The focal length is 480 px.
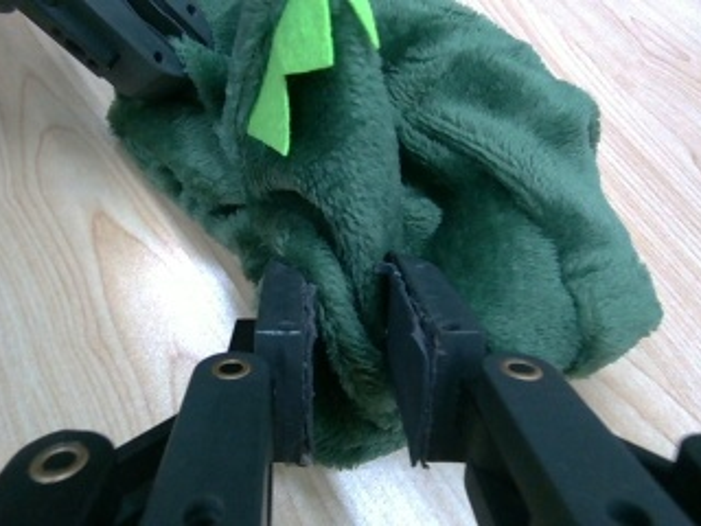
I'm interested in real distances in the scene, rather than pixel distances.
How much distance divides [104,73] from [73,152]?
4.6 cm

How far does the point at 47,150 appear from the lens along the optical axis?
159 millimetres

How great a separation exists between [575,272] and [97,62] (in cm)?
13.5

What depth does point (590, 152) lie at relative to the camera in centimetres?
13.3

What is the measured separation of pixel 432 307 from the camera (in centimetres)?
7.9

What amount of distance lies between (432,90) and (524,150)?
0.029 m

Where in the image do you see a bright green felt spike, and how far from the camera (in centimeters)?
[290,58], 9.2 centimeters

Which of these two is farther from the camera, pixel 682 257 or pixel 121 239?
pixel 682 257

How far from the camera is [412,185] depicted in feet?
0.438

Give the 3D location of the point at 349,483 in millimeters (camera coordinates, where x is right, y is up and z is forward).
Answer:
(-1, -61, 131)

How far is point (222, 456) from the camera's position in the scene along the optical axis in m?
0.051

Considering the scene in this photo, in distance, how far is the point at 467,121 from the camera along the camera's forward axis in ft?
0.407

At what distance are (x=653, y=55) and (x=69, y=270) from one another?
282mm

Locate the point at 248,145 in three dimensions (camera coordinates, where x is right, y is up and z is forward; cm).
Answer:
(-2.1, 2.4, 9.7)

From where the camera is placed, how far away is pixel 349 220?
0.092m

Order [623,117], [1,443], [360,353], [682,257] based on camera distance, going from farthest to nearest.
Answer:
1. [623,117]
2. [682,257]
3. [1,443]
4. [360,353]

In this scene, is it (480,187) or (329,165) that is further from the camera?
(480,187)

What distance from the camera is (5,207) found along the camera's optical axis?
0.480 feet
